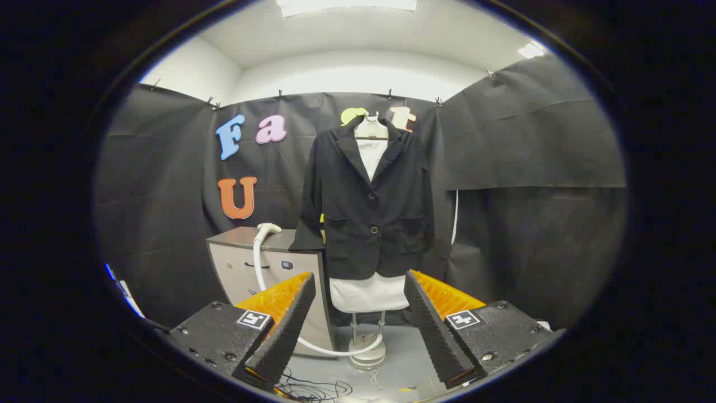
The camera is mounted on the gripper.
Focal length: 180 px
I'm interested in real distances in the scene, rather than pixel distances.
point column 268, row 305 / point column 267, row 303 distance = 0.3 cm.
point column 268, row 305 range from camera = 8.2 cm.
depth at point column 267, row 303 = 8.4 cm.
